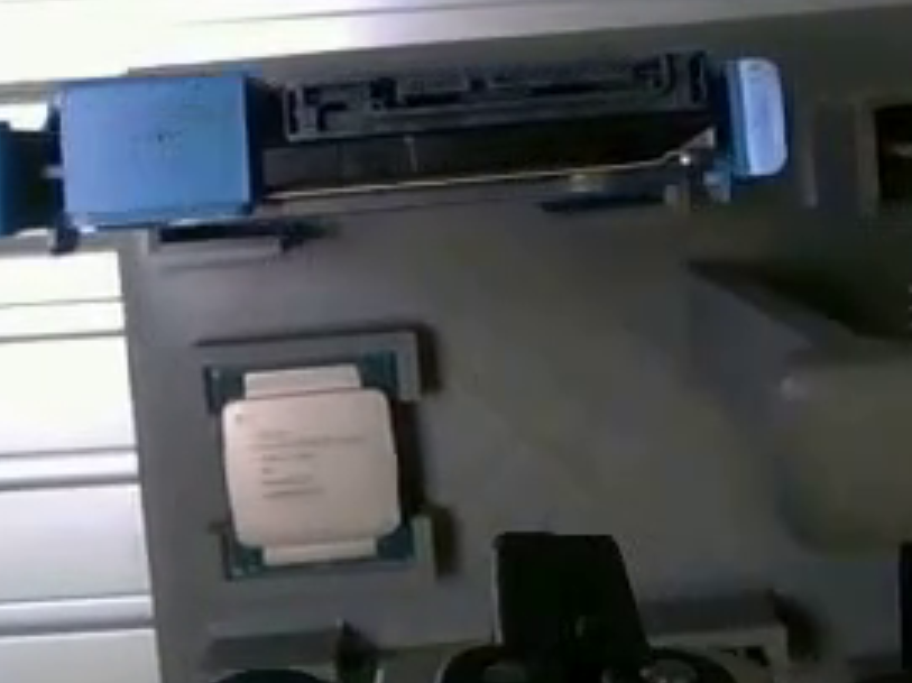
Operator: Is the cpu more than 0.03 m in width?
Robot: Yes
Operator: Tell me the distance from the viewpoint to the cpu. Give it in m.
Robot: 0.318 m
